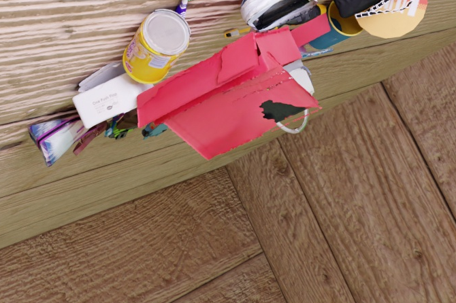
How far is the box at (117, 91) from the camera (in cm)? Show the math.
Endpoints: (80, 118), (152, 84)
Physical size ≈ 12.2 cm
Size in the image = sqrt((152 - 80)^2 + (118 - 84)^2) = 80 px
Focal length ≈ 620 px
Distance = focal length * physical size / size in the image = 620 * 12.2 / 80 = 94.5 cm
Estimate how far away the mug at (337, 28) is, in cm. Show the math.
Endpoints: (307, 44), (357, 21)
Physical size ≈ 10.4 cm
Size in the image = sqrt((357 - 307)^2 + (44 - 21)^2) = 55 px
Distance = focal length * physical size / size in the image = 620 * 10.4 / 55 = 117.2 cm
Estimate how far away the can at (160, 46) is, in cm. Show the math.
Endpoints: (180, 14), (131, 79)
Physical size ≈ 10.8 cm
Size in the image = sqrt((180 - 131)^2 + (79 - 14)^2) = 81 px
Distance = focal length * physical size / size in the image = 620 * 10.8 / 81 = 82.7 cm
